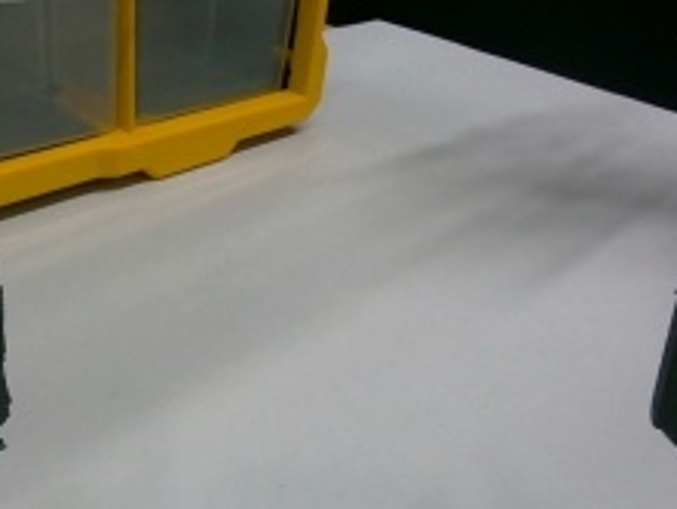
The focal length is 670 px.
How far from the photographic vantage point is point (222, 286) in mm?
266

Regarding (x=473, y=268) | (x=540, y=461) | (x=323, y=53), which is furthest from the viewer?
(x=323, y=53)

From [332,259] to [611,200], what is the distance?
0.640ft

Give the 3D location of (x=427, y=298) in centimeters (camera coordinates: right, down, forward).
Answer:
(3.6, 1.9, 28.4)

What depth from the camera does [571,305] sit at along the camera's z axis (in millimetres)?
301

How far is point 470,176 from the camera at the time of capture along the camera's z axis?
15.78 inches

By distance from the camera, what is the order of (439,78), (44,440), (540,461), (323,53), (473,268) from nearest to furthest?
(44,440) → (540,461) → (473,268) → (323,53) → (439,78)

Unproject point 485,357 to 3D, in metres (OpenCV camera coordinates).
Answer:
(0.055, 0.039, 0.258)

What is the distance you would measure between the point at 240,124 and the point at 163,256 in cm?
11.4

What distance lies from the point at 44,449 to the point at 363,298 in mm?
137

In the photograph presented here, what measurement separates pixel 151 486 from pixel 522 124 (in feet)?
1.29

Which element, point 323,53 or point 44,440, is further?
point 323,53

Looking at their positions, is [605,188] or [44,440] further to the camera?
[605,188]

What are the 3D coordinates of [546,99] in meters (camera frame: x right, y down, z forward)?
(0.164, -0.123, 0.552)

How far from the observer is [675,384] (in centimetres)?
8.1

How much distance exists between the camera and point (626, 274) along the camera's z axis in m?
0.33

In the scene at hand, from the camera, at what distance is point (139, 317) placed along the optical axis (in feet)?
0.79

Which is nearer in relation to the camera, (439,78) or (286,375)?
(286,375)

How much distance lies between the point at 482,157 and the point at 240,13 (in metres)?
0.17

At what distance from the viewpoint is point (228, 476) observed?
0.19 m

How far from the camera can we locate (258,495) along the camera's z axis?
185mm

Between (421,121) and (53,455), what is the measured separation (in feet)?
1.15

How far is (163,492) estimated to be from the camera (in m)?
0.18
